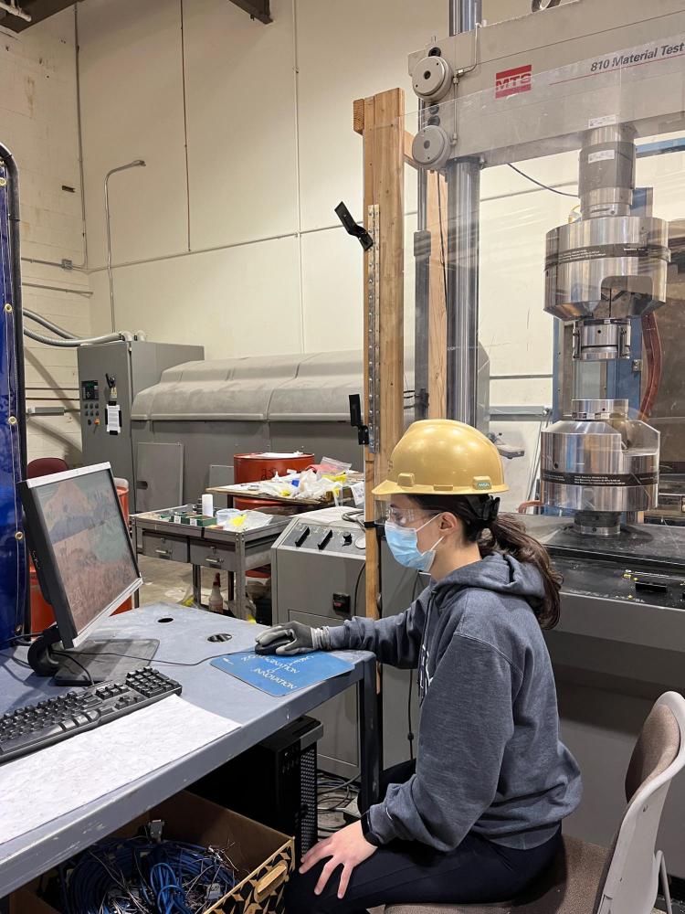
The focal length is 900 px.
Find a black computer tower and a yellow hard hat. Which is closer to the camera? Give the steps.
Black computer tower: pixel (274, 783), depth ≈ 205.0 cm
Yellow hard hat: pixel (443, 462), depth ≈ 184.6 cm
Compare the depths: 184.6 < 205.0
Closer: yellow hard hat
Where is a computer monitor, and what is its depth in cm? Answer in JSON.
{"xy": [81, 571], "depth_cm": 186.6}
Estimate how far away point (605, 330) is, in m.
2.128
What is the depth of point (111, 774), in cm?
157.3
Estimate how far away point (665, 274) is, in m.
2.159
